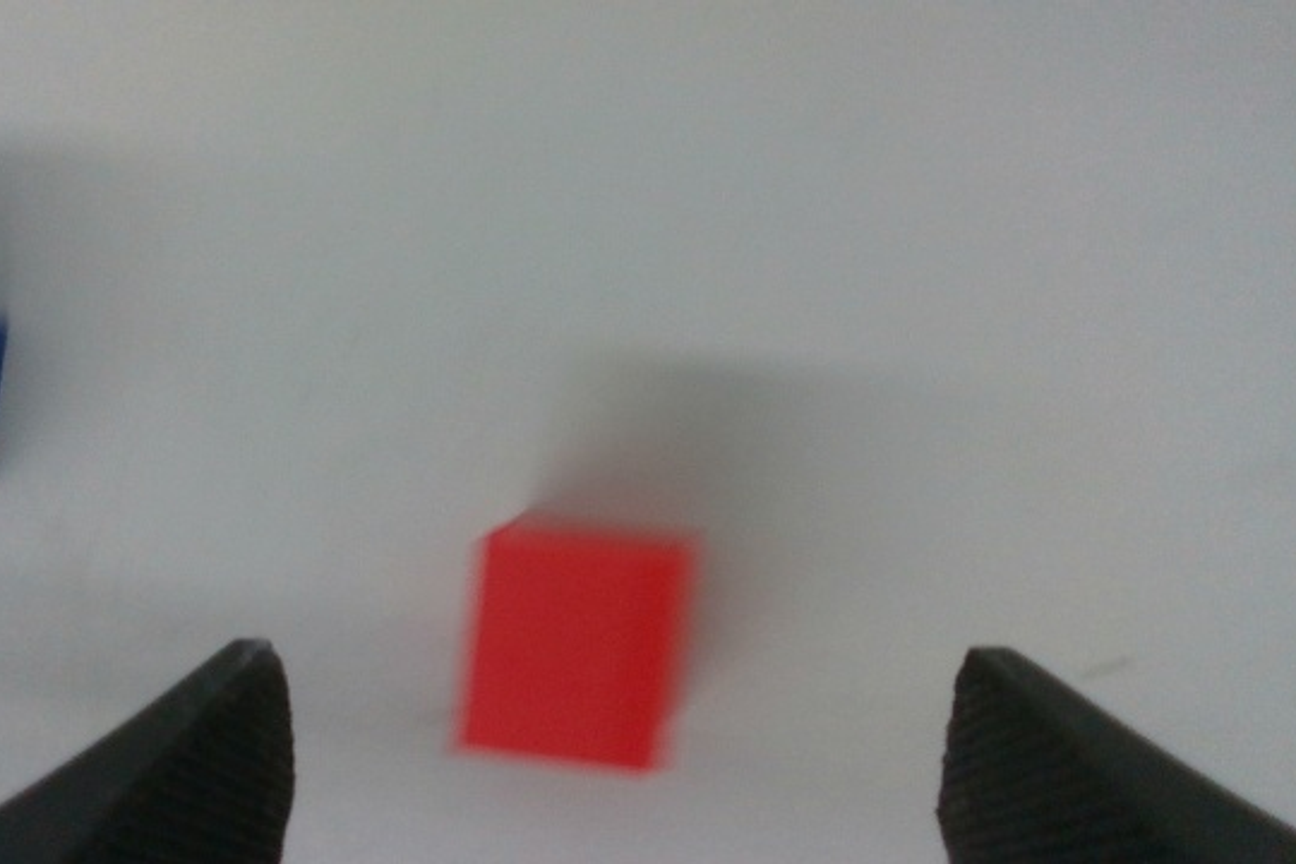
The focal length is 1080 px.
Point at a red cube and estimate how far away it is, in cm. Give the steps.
Location: (586, 586)
Opposite edges: (476, 628), (679, 654)
Size in the image = √((679 - 476)² + (654 - 628)²) = 205 px
Physical size ≈ 4.4 cm
Distance = focal length × physical size / size in the image = 1080 × 4.4 / 205 = 23.2 cm
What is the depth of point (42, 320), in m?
0.317
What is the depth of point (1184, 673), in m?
0.281
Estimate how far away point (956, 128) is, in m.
0.289
